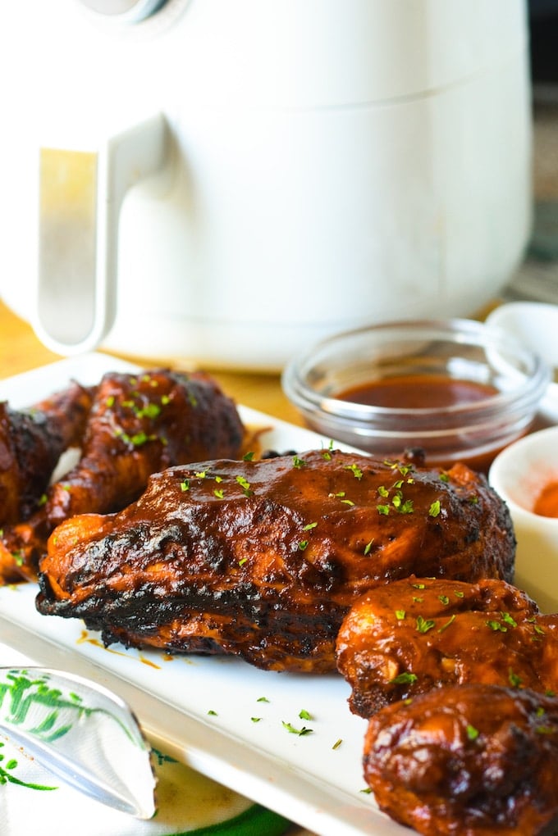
Which is nearest the camera out of the barbecue chicken breast at pixel <267, 553> and the clear glass bowl at pixel <420, 362>? Tell me briefly.
Answer:
The barbecue chicken breast is nearer.
16 mm of clearance, enough for the air fryer handle?
Answer:
Nope
Please tell me how long the barbecue chicken breast at pixel <267, 553> is. Tell me briefly.
Answer:
165 mm.
Guess the length of the clear glass bowl at pixel <420, 362>. Tell me briefly.
Answer:
120 mm end to end.
length the air fryer handle please
Tell me briefly.
Answer:
I make the air fryer handle about 102 mm.
